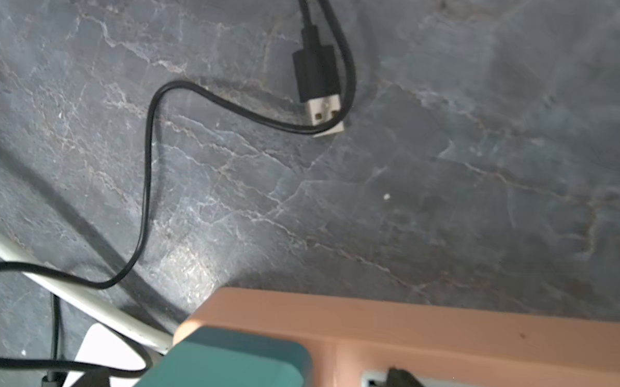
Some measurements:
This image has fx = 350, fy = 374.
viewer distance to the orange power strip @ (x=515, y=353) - 0.103 m.
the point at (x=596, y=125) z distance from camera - 0.119 m.
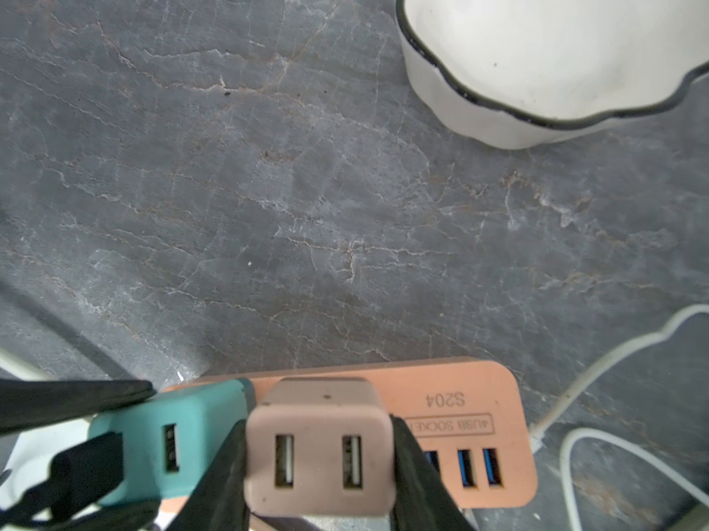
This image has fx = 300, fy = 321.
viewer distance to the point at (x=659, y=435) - 0.157 m.
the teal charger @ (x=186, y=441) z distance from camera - 0.081 m.
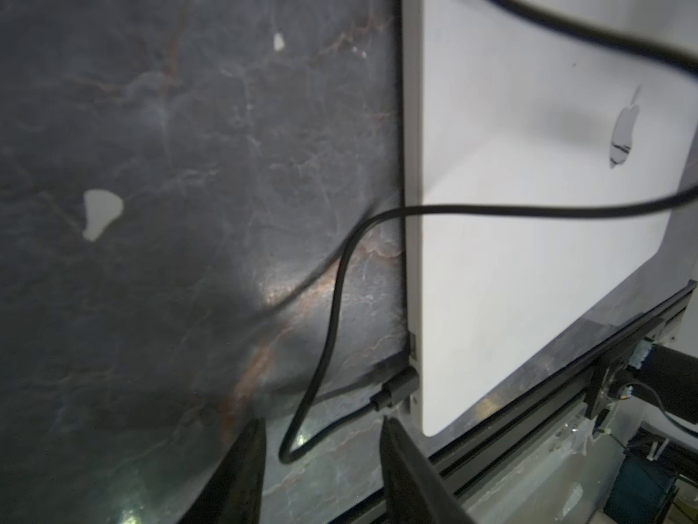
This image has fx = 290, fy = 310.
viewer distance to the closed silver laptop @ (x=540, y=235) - 0.148 m.
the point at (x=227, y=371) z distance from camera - 0.085 m.
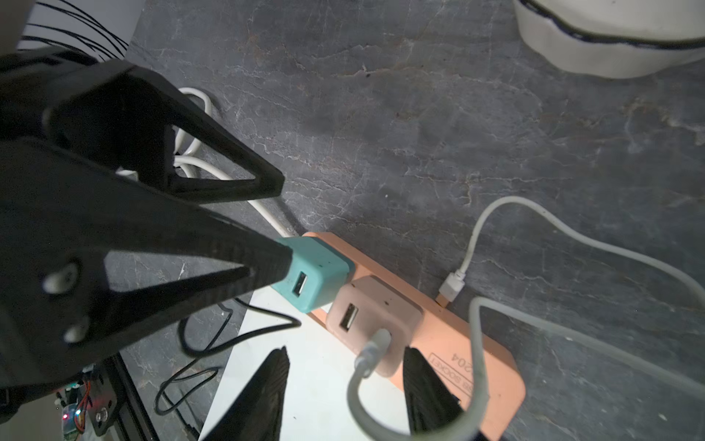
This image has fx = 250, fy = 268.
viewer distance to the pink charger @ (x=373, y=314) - 0.116 m.
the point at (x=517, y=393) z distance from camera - 0.127 m.
